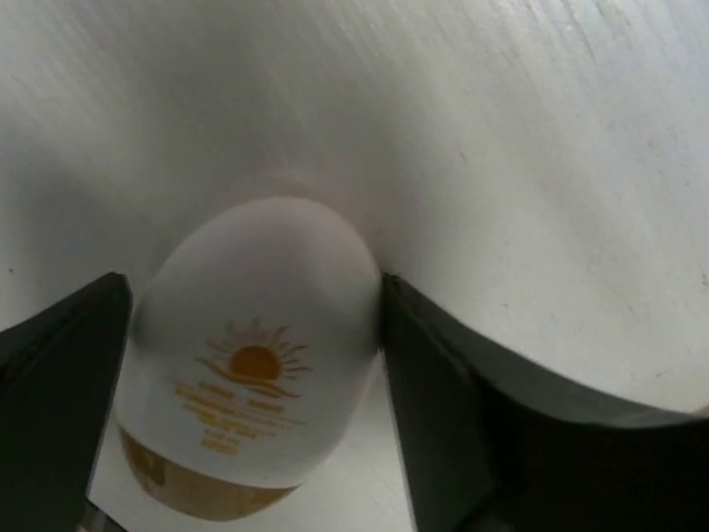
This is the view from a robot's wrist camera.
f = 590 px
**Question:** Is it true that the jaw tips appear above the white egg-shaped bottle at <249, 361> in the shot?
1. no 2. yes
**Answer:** 2.

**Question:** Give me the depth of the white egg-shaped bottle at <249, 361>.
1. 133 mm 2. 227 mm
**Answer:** 1.

